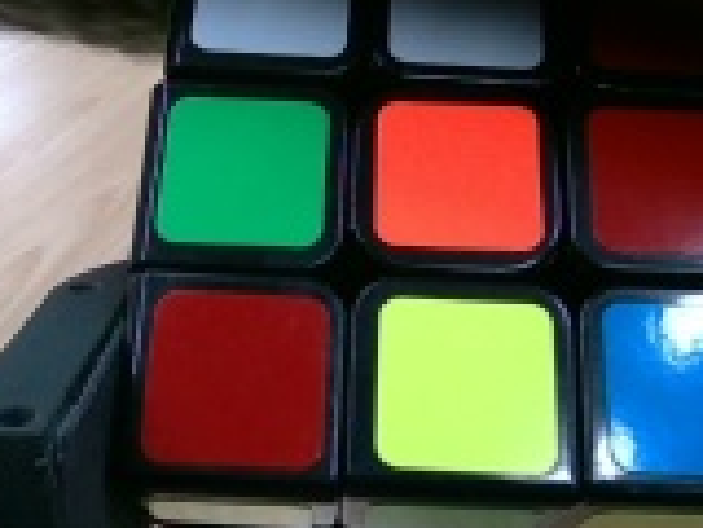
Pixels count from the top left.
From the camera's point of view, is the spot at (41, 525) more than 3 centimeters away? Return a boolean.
True
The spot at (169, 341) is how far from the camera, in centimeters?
Approximately 8.6 centimeters.
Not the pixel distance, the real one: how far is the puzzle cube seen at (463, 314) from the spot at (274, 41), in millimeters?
Approximately 32 millimeters.
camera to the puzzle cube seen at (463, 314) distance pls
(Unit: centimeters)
Approximately 8.7 centimeters.
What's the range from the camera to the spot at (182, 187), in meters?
Approximately 0.091 meters.
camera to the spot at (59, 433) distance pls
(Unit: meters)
Approximately 0.071 meters.
